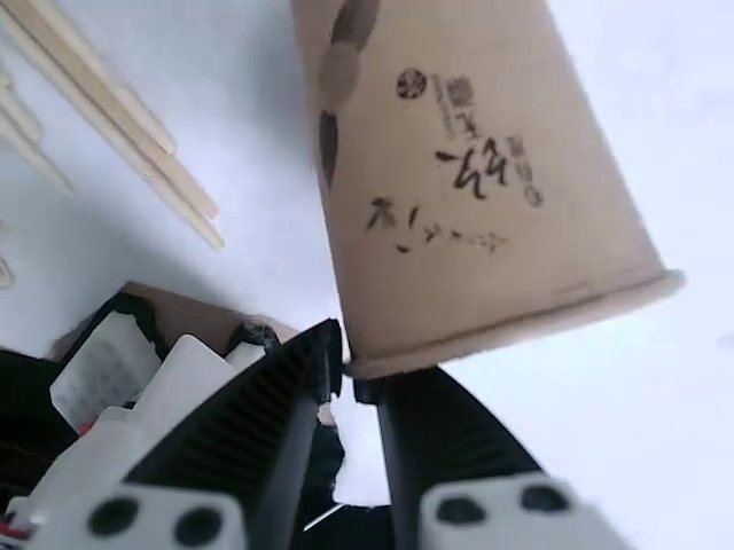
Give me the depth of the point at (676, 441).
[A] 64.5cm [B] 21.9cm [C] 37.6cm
[B]
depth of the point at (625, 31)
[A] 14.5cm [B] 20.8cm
[A]
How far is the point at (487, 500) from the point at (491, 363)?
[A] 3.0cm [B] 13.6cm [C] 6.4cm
[B]
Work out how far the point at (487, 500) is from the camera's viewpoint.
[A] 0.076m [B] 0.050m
[A]
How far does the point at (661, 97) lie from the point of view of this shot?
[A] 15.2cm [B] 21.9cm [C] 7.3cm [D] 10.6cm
[A]
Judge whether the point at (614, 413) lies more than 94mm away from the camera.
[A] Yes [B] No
[A]
